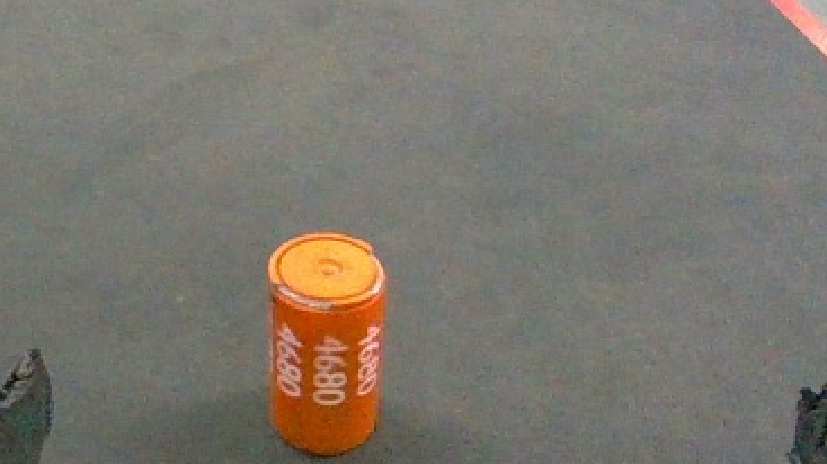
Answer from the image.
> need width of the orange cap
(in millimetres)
Approximately 42 millimetres
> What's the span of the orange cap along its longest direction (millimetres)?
Approximately 91 millimetres
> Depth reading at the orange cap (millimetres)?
Approximately 336 millimetres
